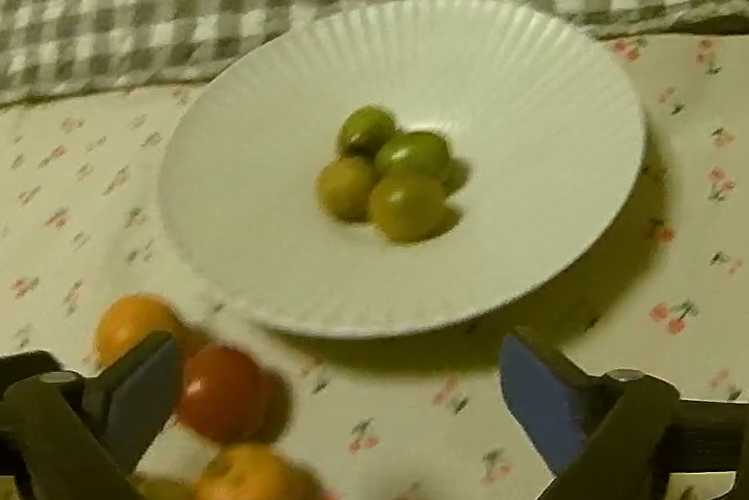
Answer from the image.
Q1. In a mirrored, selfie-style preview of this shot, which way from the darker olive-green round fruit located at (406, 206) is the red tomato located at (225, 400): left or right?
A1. right

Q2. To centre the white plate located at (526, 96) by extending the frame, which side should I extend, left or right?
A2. right

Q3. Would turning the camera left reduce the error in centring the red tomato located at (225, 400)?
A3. yes

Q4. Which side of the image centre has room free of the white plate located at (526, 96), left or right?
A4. left

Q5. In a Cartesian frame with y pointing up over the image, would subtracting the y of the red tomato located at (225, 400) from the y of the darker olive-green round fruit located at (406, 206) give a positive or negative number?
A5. positive

